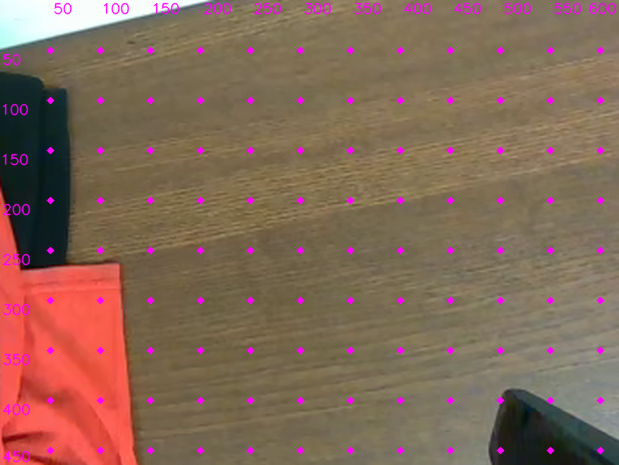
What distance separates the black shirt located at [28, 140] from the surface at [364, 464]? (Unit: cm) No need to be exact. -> 26 cm
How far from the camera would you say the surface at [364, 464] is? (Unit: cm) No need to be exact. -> 33 cm
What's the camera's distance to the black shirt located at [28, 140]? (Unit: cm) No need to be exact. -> 34 cm
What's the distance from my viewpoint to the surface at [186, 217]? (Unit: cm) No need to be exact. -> 34 cm
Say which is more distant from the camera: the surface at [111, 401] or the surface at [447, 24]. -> the surface at [447, 24]
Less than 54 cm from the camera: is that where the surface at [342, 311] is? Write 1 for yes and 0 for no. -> 1
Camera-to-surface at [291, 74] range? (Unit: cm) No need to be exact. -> 36 cm
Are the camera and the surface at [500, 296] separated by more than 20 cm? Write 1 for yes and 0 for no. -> 1
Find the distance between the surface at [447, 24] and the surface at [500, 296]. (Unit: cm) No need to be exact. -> 16 cm
